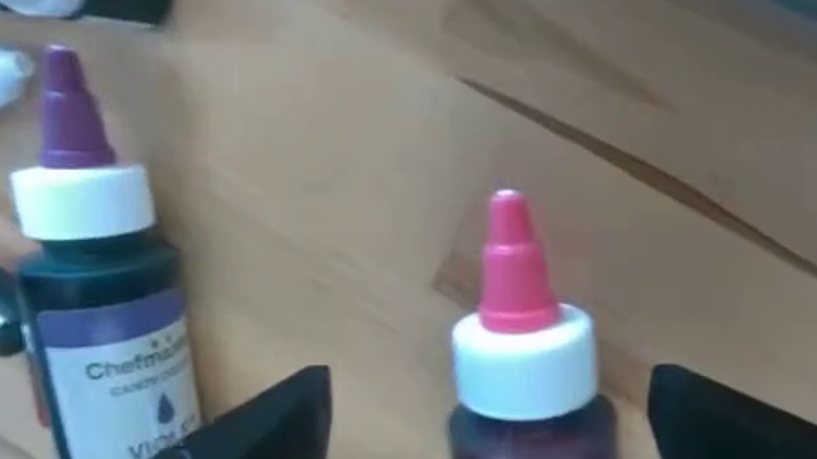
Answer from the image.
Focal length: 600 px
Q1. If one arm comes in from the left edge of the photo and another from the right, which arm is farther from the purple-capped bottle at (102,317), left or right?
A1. right

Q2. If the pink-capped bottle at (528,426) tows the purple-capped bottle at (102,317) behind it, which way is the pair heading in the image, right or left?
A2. right

